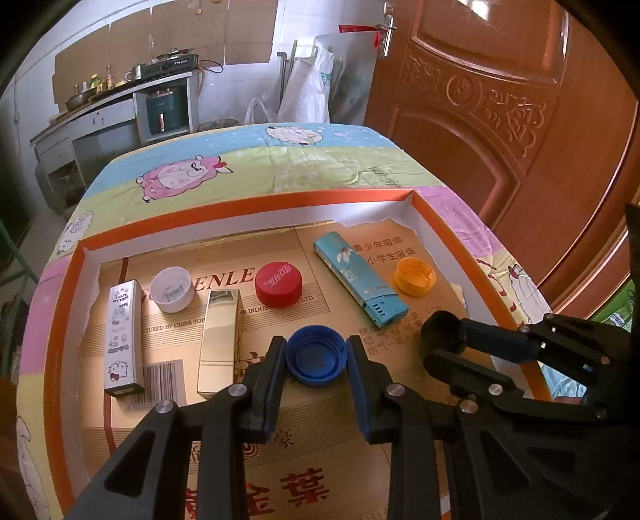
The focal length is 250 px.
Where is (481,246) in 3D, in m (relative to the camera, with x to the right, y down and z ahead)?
(0.183, -0.038, 0.230)

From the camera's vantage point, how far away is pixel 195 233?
0.169 m

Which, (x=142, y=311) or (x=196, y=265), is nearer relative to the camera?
(x=142, y=311)

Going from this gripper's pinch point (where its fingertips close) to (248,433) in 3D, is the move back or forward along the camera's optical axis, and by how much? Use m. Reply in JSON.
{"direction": "back", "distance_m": 0.064}

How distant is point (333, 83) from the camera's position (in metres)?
1.097

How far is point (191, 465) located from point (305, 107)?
1.335m

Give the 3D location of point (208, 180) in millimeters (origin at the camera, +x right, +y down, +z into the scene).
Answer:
(-125, -113, 243)

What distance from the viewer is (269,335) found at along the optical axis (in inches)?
5.31

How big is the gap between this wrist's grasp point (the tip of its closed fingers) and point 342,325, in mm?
21

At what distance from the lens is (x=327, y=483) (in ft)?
0.297

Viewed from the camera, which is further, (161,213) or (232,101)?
(232,101)

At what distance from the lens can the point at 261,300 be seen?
14.8 cm

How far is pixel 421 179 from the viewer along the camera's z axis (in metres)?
0.309

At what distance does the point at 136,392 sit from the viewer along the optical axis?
97 mm

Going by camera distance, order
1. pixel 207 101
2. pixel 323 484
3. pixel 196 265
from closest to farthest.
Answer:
1. pixel 323 484
2. pixel 196 265
3. pixel 207 101

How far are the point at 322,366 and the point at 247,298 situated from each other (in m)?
0.063

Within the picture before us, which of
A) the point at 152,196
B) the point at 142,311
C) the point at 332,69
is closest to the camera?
the point at 142,311

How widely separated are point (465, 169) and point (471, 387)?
60.1cm

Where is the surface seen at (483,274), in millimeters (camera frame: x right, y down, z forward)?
(122, -4, 151)

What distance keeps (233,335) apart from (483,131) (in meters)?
0.637

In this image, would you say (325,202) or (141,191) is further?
(141,191)

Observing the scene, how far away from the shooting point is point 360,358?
0.100 metres

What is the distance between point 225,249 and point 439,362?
162 millimetres

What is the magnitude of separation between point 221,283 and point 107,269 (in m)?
0.114

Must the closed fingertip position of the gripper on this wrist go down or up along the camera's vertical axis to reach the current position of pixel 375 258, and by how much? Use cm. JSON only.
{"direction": "up", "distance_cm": 5.1}

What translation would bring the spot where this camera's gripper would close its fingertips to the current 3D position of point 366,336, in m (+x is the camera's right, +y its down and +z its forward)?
(0.029, -0.001, 0.011)

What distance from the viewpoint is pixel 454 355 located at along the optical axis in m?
0.111
